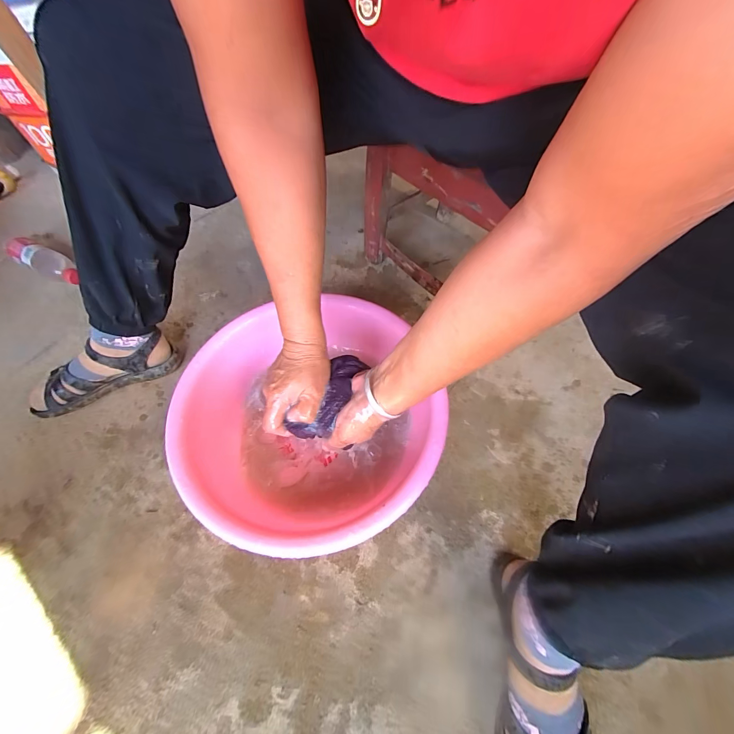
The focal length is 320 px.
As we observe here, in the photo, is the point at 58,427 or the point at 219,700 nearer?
the point at 219,700

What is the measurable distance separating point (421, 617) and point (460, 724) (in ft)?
0.34

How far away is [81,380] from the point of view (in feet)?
1.78

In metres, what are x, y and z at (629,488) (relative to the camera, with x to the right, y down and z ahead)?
(0.159, 0.074, 0.196)

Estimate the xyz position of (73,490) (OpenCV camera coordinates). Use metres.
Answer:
(-0.451, 0.189, 0.497)

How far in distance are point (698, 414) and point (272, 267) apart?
34.0 cm

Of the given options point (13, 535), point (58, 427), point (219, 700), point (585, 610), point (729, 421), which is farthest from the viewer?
point (58, 427)

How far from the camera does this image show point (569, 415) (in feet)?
1.78

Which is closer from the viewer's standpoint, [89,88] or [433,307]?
[433,307]

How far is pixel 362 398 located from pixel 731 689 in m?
0.54

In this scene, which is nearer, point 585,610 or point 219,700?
point 585,610

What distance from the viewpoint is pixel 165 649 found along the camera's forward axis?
396mm

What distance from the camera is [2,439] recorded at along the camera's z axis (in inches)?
21.01

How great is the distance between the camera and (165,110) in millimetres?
349

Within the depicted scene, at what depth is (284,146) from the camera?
270 mm

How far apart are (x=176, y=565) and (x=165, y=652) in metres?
0.09

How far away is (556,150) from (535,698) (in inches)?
18.75

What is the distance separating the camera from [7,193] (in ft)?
2.92

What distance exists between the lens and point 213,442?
461 mm

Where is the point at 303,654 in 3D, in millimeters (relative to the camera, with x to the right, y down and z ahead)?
(-77, 350, 393)

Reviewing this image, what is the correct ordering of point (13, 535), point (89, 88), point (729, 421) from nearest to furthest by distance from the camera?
1. point (729, 421)
2. point (89, 88)
3. point (13, 535)

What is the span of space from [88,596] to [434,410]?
519mm

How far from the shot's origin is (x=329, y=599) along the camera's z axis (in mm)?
421
